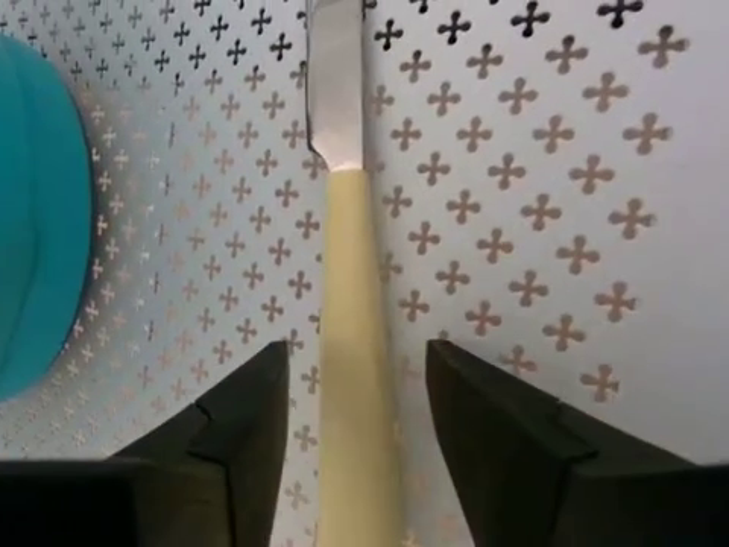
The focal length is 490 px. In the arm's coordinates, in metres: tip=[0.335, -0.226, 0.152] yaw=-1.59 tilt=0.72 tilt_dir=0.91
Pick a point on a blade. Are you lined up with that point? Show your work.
Blade: at (334, 61)
Where the gripper would land if lowered straight down: (357, 358)
Error right in the picture ≈ -0.006 m
Error up in the picture ≈ 0.070 m
Picture right, in the arm's axes = (cos(yaw), sin(yaw)) = (cos(-1.59), sin(-1.59)) = (-0.019, -1.000)
Picture up, in the arm's axes = (-sin(yaw), cos(yaw)) = (1.000, -0.019)
Move = error right · picture right + error up · picture up = -0.006 · (-0.019, -1.000) + 0.070 · (1.000, -0.019) = (0.070, 0.005) m
Goal = tip + move = (0.335, -0.226) + (0.070, 0.005) = (0.405, -0.221) m
Length of the move = √(0.070² + 0.005²) = 0.070 m
Lined up (within 0.02 m)? 0.070 ≥ 0.02, so no
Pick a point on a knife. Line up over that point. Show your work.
Knife: at (359, 450)
Where the gripper would land if lowered straight down: (357, 358)
Error right in the picture ≈ 0.000 m
Error up in the picture ≈ -0.020 m
Picture right, in the arm's axes = (cos(yaw), sin(yaw)) = (cos(-1.59), sin(-1.59)) = (-0.019, -1.000)
Picture up, in the arm's axes = (-sin(yaw), cos(yaw)) = (1.000, -0.019)
Move = error right · picture right + error up · picture up = 0.000 · (-0.019, -1.000) + (-0.020) · (1.000, -0.019) = (-0.020, 0.000) m
Goal = tip + move = (0.335, -0.226) + (-0.020, 0.000) = (0.315, -0.226) m
Length of the move = √((-0.020)² + 0.000²) = 0.02000 m
Lined up already (within 0.02 m)? 0.02000 ≥ 0.02, so no
